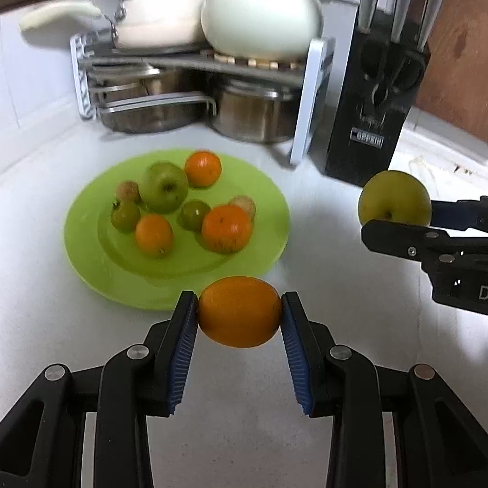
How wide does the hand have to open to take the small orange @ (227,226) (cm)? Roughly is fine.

4 cm

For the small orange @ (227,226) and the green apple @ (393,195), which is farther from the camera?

The small orange

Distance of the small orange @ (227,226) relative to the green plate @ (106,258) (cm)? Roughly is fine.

11 cm

